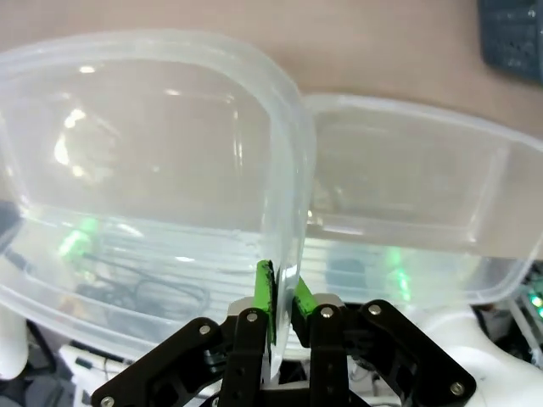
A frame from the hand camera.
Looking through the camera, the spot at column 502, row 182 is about 33.7 cm away.
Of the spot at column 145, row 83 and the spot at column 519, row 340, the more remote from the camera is the spot at column 519, row 340.
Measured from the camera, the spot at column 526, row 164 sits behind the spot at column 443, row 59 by 4.4 cm.
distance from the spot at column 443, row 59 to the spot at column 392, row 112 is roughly 8.9 cm
